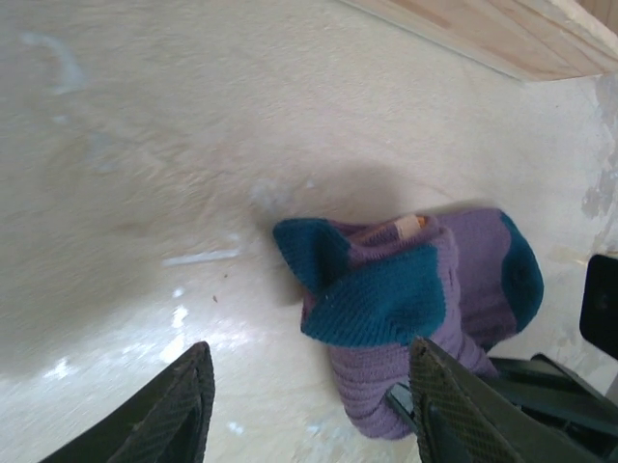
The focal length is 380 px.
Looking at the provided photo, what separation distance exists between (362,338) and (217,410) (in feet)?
0.209

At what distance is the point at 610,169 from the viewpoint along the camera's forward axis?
304 mm

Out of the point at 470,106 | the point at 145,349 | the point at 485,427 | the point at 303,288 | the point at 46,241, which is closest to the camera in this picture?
the point at 485,427

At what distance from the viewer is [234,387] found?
140 millimetres

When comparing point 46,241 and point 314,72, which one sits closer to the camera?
point 46,241

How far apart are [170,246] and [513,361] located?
0.161 metres

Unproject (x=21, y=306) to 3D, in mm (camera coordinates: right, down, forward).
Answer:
(-75, 20, 98)

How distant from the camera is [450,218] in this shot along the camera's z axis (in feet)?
0.622

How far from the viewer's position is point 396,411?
0.500 feet

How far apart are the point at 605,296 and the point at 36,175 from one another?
218mm

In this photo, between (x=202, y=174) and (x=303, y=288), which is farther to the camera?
(x=303, y=288)

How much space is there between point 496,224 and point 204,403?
183mm

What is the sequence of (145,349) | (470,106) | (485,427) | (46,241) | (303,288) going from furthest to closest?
1. (470,106)
2. (303,288)
3. (145,349)
4. (46,241)
5. (485,427)

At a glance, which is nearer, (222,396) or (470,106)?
(222,396)

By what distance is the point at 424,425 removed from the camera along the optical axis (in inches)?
3.28

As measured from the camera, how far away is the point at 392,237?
13.6 cm

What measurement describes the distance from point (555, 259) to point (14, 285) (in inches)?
12.56

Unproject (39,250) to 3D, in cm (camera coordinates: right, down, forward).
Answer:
(-7.0, 0.6, 9.8)

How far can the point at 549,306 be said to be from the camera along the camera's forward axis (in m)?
0.288

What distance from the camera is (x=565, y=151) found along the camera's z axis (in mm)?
254

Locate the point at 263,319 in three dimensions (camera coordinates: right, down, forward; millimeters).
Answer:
(-16, 34, 141)

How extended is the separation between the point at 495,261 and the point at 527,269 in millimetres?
25

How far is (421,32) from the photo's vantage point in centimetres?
15.4
